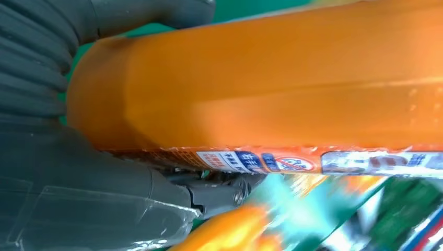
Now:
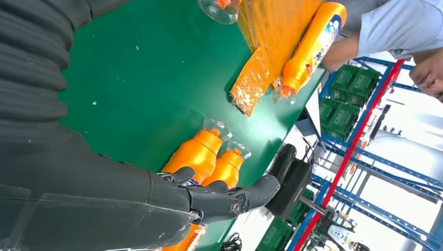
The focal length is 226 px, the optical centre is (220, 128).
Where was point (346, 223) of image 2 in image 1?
out of view
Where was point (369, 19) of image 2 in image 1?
out of view
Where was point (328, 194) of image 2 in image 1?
out of view
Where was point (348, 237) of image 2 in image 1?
out of view
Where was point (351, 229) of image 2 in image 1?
out of view
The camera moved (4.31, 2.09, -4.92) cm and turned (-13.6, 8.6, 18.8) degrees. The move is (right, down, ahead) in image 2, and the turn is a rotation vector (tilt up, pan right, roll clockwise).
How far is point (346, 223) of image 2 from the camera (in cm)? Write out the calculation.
Match in image 1: out of view, so can't triangulate
Depth by eye: about 315.5 cm
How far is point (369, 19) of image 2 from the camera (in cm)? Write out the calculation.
Match in image 1: out of view, so can't triangulate
Depth by eye: about 59.6 cm
